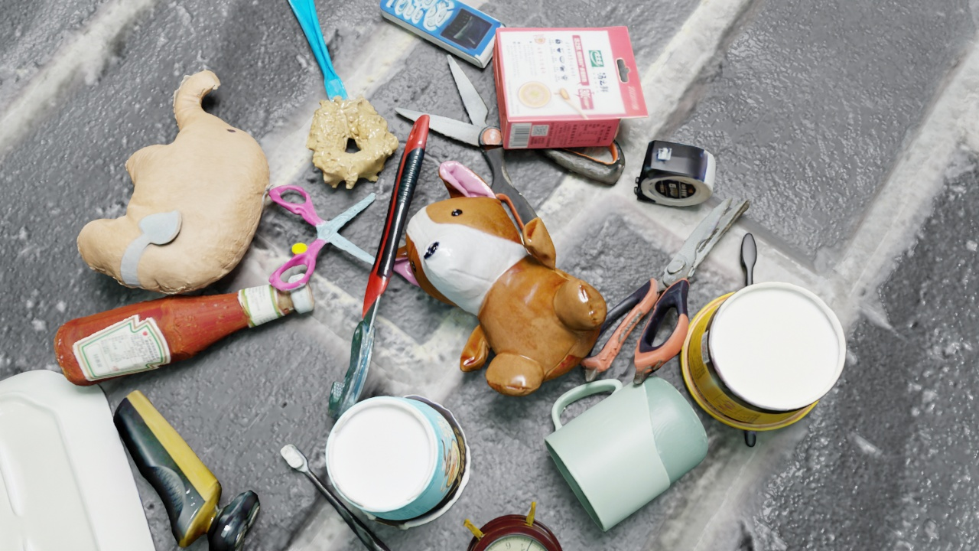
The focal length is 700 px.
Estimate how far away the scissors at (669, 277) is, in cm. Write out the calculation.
Edge pixels: (748, 200), (585, 380)
True span across the view ≈ 20.7 cm
Span in the image = √((748 - 585)² + (380 - 200)²) = 243 px
Distance = focal length · true span / span in the image = 700 · 20.7 / 243 = 59.6 cm
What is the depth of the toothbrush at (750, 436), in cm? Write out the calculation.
Edge pixels: (748, 232), (748, 446)
True span across the view ≈ 18.8 cm
Span in the image = 446 - 232 = 214 px
Distance = focal length · true span / span in the image = 700 · 18.8 / 214 = 61.5 cm
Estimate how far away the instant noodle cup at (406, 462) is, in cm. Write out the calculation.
Edge pixels: (325, 462), (470, 462)
True span across the view ≈ 11.1 cm
Span in the image = 470 - 325 = 145 px
Distance = focal length · true span / span in the image = 700 · 11.1 / 145 = 53.6 cm
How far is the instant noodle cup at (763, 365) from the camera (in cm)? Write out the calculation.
Edge pixels: (680, 355), (845, 355)
True span across the view ≈ 12.9 cm
Span in the image = 845 - 680 = 165 px
Distance = focal length · true span / span in the image = 700 · 12.9 / 165 = 54.7 cm
